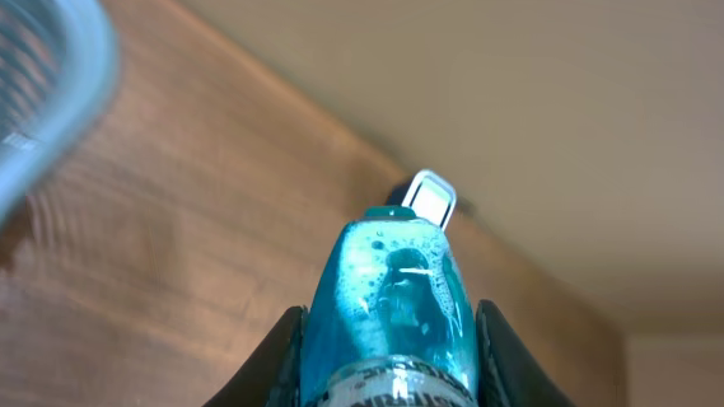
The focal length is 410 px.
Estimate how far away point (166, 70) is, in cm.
52.4
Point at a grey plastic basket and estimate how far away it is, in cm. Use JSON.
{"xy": [51, 42], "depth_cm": 22.1}
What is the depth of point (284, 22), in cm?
56.4
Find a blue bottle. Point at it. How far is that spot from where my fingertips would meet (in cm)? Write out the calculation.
Where the fingertips would meet: at (388, 327), depth ≈ 9.5 cm
Blue bottle: at (389, 333), depth ≈ 7.5 cm
Ahead = object depth − fingertip depth = 7.5 − 9.5 = -2.0 cm
Right of the fingertips ≈ 0.0 cm
Down from the fingertips ≈ -0.6 cm
Straight-line distance = √(ahead² + right² + down²) = √((-2.0)² + 0.0² + (-0.6)²) = 2.1 cm
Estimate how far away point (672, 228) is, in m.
0.705
